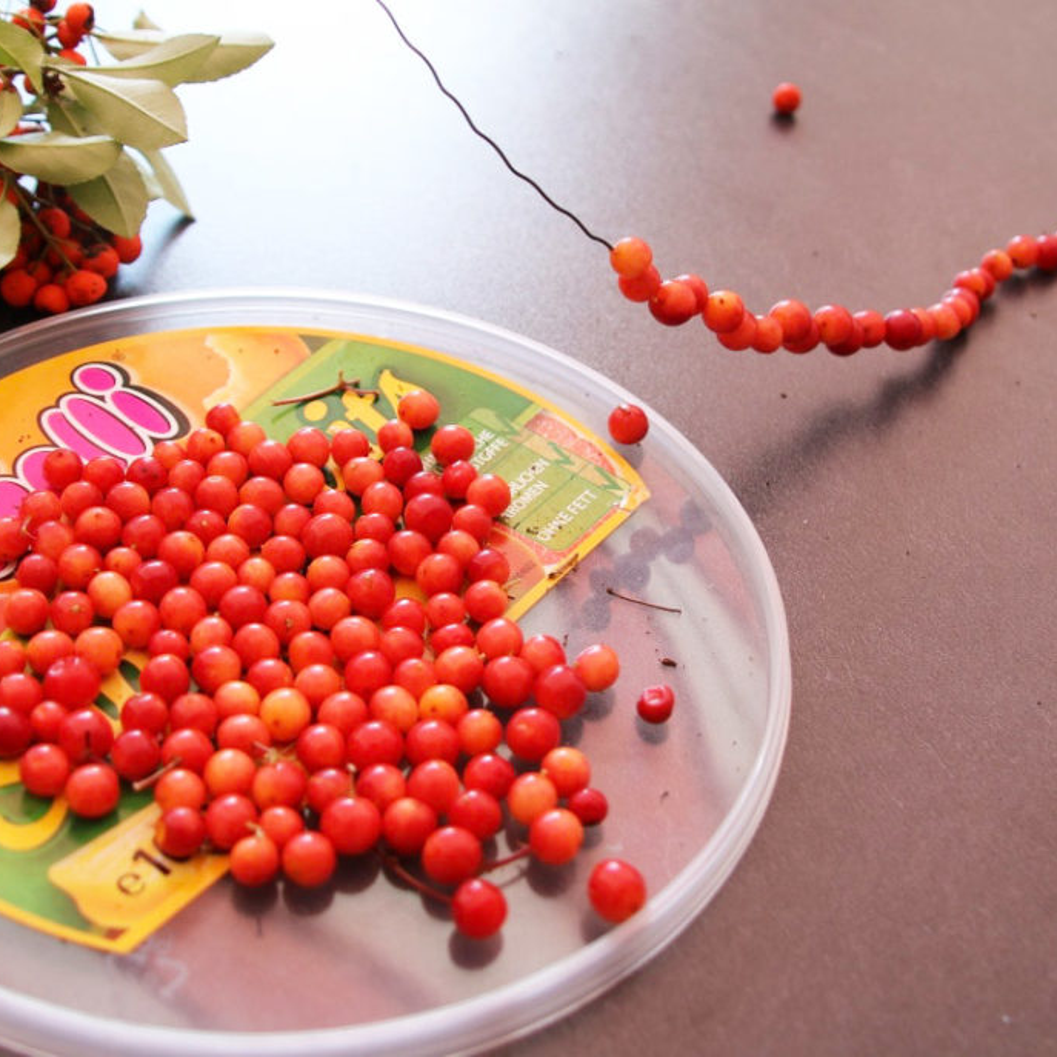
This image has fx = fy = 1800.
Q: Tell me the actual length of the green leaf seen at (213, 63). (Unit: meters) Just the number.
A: 0.034
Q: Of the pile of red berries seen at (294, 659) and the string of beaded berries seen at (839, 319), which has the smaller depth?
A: pile of red berries
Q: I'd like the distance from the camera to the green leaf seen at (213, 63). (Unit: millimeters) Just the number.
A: 350
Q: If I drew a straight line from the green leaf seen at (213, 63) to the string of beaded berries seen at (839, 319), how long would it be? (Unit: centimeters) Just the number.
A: 13.4
